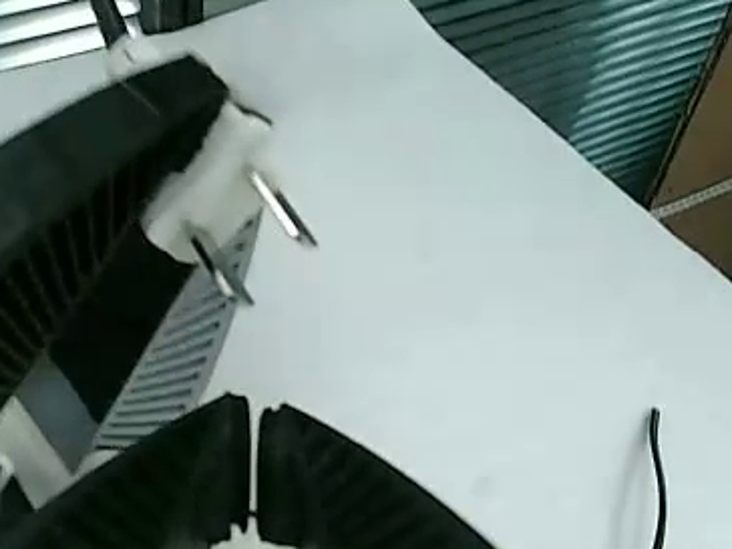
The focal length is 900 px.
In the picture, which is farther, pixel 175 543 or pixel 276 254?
pixel 276 254

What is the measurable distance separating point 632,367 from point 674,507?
0.085m

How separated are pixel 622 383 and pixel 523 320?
0.064m

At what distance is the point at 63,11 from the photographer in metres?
0.692

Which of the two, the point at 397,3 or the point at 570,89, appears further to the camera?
the point at 570,89

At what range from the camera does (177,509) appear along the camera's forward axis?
0.107 meters

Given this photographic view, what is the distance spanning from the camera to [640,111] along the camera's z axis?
1349mm

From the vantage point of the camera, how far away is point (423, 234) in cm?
57.1

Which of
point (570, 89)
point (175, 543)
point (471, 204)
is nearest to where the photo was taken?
point (175, 543)

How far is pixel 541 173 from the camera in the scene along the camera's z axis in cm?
62.1

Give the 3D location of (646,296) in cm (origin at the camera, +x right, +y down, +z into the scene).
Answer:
(16.8, 1.3, 55.8)

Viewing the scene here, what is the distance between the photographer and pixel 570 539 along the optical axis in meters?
0.445

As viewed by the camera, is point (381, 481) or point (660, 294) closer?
point (381, 481)

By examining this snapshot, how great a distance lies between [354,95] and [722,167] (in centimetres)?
92.5

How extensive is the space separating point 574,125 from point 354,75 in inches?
26.90

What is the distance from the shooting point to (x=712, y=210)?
1471 millimetres

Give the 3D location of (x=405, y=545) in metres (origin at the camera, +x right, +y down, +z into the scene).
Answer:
(0.004, 0.031, 0.104)

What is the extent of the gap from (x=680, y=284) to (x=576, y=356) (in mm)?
95

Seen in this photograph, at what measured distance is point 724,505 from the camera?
1.545 feet

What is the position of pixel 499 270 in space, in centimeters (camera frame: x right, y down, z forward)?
(8.1, -0.2, 55.7)

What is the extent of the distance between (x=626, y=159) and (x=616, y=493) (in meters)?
1.008

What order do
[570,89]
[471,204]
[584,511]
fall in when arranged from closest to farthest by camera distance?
[584,511] → [471,204] → [570,89]

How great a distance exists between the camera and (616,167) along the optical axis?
1.396 m
